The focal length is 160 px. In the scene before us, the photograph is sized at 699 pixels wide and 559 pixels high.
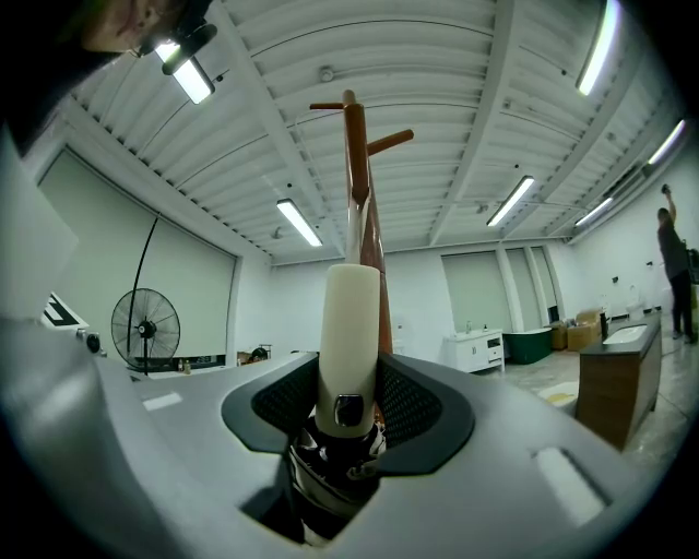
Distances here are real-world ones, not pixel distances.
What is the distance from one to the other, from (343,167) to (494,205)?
256.9cm

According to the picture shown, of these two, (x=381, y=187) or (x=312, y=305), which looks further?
(x=312, y=305)

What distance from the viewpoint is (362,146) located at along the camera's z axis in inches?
5.04

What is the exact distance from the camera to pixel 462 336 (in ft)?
7.965

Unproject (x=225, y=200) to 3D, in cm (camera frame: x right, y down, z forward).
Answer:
(-182.2, -106.7, 195.1)

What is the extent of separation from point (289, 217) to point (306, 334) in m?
2.402

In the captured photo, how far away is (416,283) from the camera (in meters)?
3.176

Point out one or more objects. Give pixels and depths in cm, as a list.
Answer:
- umbrella (350, 340): 8.6 cm
- pole (357, 165): 13.8 cm

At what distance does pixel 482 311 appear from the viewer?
2.798 metres

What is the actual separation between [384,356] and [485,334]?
3297mm

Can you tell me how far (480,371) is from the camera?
2.172 metres

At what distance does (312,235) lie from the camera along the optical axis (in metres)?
2.418

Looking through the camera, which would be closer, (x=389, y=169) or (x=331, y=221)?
(x=389, y=169)

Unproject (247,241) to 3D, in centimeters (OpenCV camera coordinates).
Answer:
(-214.1, -65.7, 307.0)

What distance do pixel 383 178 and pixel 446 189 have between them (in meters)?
0.930

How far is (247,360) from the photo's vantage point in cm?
235.2

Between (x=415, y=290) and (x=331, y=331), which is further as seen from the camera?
(x=415, y=290)

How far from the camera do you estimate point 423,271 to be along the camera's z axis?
3.226 metres
